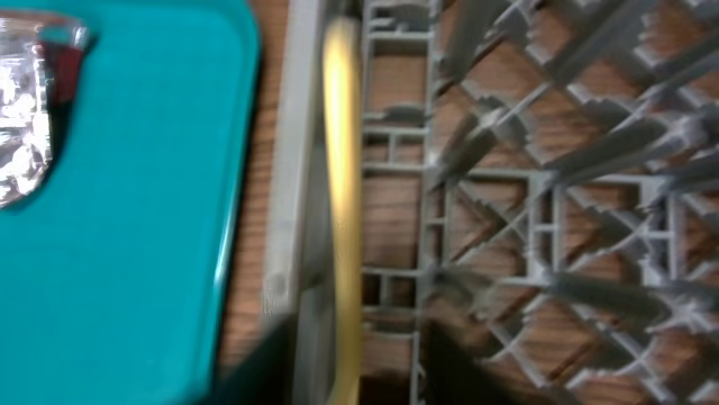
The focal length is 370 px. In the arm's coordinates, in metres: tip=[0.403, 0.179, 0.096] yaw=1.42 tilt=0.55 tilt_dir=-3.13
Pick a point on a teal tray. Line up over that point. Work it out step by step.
Teal tray: pixel (116, 241)
Spot straight below the gripper: (374, 289)
Error right in the image ≈ -0.152 m
Error up in the image ≈ 0.022 m
Image right, in the arm's axes = (cos(yaw), sin(yaw)) = (cos(1.42), sin(1.42)) = (0.150, 0.989)
Image up, in the arm's axes = (-sin(yaw), cos(yaw)) = (-0.989, 0.150)
Move = error right · image right + error up · image up = -0.152 · (0.150, 0.989) + 0.022 · (-0.989, 0.150) = (-0.045, -0.147) m
Goal = tip + move = (0.403, 0.179) + (-0.045, -0.147) = (0.358, 0.032) m
Distance to move = √((-0.045)² + (-0.147)²) = 0.154 m
Lined up before the move (within 0.02 m)? 0.154 ≥ 0.02, so no
